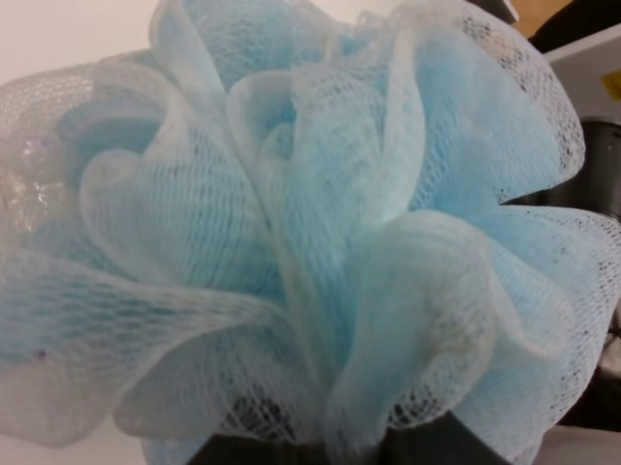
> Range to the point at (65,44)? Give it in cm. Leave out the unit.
39
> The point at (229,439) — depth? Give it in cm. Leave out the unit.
8
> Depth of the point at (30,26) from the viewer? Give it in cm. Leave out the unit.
38
